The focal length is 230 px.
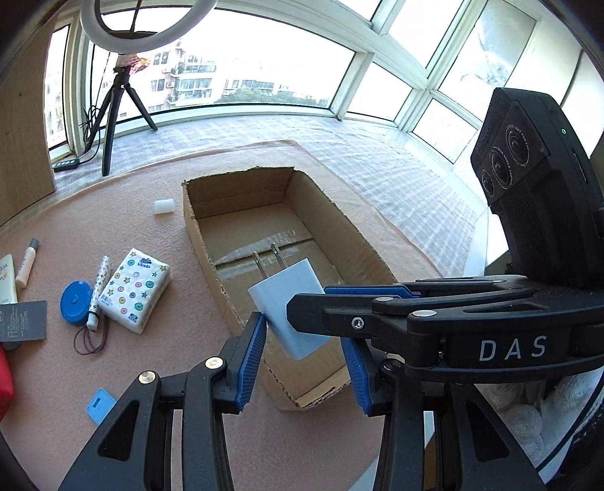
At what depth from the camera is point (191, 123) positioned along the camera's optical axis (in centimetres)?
46.1

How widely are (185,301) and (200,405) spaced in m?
0.191

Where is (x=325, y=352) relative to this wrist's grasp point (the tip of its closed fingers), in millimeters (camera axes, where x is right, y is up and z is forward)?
(24, -67, 103)

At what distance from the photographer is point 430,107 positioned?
1125 mm

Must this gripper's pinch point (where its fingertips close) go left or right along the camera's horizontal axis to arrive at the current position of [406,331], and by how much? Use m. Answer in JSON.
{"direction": "right", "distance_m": 0.030}

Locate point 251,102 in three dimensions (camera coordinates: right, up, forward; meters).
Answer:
(-0.160, 0.480, 0.595)

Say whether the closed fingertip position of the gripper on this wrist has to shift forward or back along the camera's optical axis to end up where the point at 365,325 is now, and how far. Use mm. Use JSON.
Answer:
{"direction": "back", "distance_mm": 49}

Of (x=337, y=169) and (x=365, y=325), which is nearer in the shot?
(x=365, y=325)

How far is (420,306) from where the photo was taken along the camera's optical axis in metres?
0.067

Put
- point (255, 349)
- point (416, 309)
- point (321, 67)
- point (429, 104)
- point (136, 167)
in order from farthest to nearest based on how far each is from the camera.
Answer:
1. point (429, 104)
2. point (321, 67)
3. point (136, 167)
4. point (255, 349)
5. point (416, 309)

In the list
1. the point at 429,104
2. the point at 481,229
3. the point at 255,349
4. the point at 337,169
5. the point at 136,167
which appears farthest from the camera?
the point at 429,104

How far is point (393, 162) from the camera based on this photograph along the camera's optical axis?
72.0cm

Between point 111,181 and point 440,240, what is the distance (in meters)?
0.695

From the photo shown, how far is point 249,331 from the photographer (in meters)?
0.101

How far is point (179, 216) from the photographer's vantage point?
0.282 meters

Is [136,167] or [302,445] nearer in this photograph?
[302,445]

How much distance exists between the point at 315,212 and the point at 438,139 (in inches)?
56.98

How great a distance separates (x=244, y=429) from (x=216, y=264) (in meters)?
0.178

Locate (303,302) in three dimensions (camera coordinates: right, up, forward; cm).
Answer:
(0.0, -2.0, 10.3)

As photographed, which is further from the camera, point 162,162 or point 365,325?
point 162,162

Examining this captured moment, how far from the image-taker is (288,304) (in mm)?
108

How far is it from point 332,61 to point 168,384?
37.67 inches

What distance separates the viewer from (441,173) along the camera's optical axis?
95.3cm

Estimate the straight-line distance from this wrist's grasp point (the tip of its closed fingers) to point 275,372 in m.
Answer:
0.109

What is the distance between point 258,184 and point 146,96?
1.400ft

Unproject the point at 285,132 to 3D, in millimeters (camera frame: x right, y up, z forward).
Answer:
(-49, 344, 573)

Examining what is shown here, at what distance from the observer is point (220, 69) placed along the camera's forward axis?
43.9 cm
